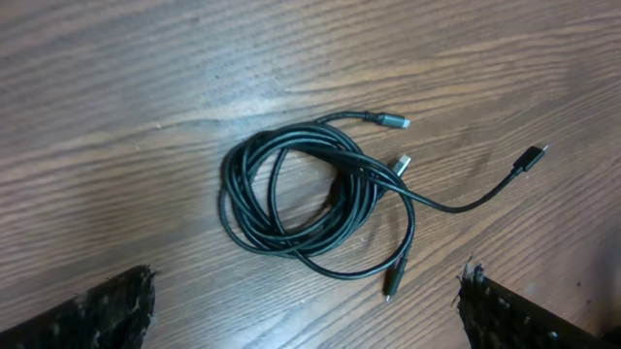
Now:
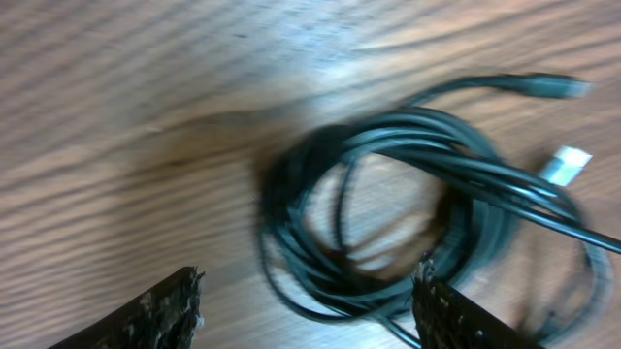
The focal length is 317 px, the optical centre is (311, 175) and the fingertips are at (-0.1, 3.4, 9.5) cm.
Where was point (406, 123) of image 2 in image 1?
[310, 132]
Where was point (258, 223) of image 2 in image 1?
[219, 190]
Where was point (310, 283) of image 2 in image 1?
[253, 229]
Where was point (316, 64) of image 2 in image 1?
[260, 97]
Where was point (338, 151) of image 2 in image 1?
[270, 144]
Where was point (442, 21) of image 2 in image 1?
[331, 80]
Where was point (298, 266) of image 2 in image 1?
[246, 215]
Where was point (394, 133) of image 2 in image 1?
[303, 136]
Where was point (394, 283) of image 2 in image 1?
[305, 229]
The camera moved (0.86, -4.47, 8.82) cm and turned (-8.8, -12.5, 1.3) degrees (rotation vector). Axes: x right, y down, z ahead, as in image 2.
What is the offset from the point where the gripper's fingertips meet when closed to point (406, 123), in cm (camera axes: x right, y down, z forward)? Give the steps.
Same point in image 1: (310, 132)
Lens distortion: small
Without the rotation = (310, 132) rotated by (8.8, 12.5, -1.3) degrees = (380, 78)
Shift in y = 78 - 123 = -45 px
Pixels from centre = 78 - 175 = -97 px
Depth = (focal length * move down - pixels from centre * move ahead) / shift = (317 * (-4.47) - (-97) * 8.82) / (-45) = (-1416.99 - (-855.54)) / (-45) = -561.45 / (-45) = 12.5 cm
Right of the camera = (x - centre x) * depth / focal length = (406 - 311) * 12.5 / 317 = 3.7 cm
Down from the camera = (y - centre y) * depth / focal length = (123 - 175) * 12.5 / 317 = -2.1 cm
From the fingertips = (right, down, depth) - fingertips = (3.7, -2.1, 12.5) - (-0.1, 3.4, 9.5) = (3.8, -5.5, 3.0) cm
Would closing now pinch that exact spot? no
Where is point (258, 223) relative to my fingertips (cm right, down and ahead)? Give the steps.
Same point in image 1: (219, 190)
Lens distortion: small
Without the rotation = (219, 190) rotated by (8.8, 12.5, -1.3) degrees = (290, 143)
Shift in y = 143 - 223 = -80 px
Pixels from centre = 143 - 175 = -32 px
Depth = (focal length * move down - pixels from centre * move ahead) / shift = (317 * (-4.47) - (-32) * 8.82) / (-80) = (-1416.99 - (-282.24)) / (-80) = -1134.75 / (-80) = 14.2 cm
Right of the camera = (x - centre x) * depth / focal length = (258 - 311) * 14.2 / 317 = -2.4 cm
Down from the camera = (y - centre y) * depth / focal length = (223 - 175) * 14.2 / 317 = 2.2 cm
From the fingertips = (right, down, depth) - fingertips = (-2.4, 2.2, 14.2) - (-0.1, 3.4, 9.5) = (-2.3, -1.2, 4.7) cm
Would closing now pinch that exact spot? no
